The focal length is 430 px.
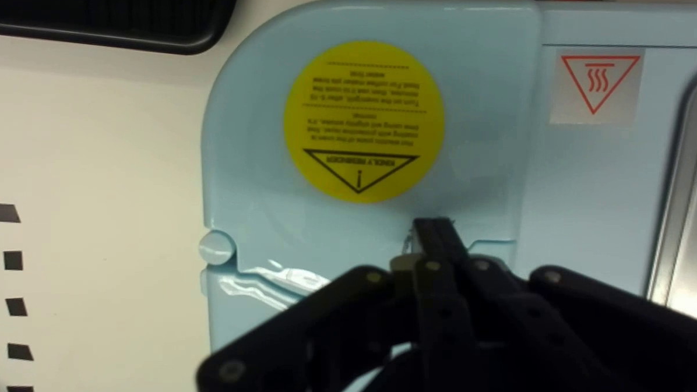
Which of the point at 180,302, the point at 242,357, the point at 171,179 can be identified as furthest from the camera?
the point at 180,302

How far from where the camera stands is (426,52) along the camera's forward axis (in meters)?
0.165

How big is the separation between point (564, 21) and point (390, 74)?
71mm

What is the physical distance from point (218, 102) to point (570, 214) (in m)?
0.156

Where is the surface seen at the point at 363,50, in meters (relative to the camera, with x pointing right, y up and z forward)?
(0.006, 0.056, 0.165)

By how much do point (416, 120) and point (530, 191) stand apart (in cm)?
5.9

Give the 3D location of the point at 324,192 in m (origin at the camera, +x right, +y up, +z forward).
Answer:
(-0.010, 0.001, 0.178)

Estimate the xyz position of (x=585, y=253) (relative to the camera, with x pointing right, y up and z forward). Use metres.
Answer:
(0.105, -0.025, 0.190)

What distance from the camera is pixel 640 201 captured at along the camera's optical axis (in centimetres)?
18.4

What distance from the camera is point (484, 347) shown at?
0.318 feet

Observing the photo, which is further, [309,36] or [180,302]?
[180,302]

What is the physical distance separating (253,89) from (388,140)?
5.7 cm

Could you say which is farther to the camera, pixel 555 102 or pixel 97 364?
pixel 97 364

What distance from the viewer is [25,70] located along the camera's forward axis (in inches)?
14.53

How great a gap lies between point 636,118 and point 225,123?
168 mm

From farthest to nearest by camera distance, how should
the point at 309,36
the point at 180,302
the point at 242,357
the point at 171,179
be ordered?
the point at 180,302
the point at 171,179
the point at 309,36
the point at 242,357

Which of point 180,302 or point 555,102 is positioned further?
point 180,302

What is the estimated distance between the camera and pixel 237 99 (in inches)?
6.75

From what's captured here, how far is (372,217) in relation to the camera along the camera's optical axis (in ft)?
0.592

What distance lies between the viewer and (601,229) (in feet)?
0.614

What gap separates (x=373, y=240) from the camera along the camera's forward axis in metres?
0.183

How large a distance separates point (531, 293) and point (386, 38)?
107 millimetres

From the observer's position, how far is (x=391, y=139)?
0.567ft
